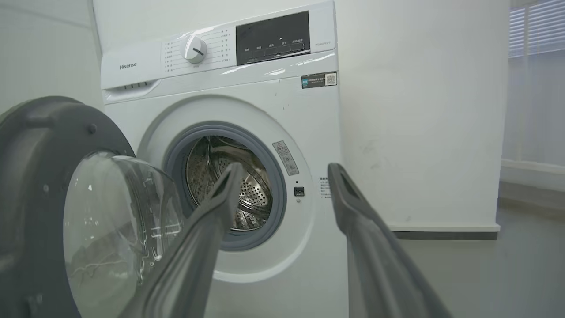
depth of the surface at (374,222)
Roughly 2.9 inches.

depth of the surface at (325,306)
Roughly 20.8 inches.

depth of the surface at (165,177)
Roughly 17.7 inches.

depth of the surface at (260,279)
Roughly 21.9 inches.

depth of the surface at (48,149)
Roughly 9.5 inches.

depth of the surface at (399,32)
Roughly 33.6 inches.

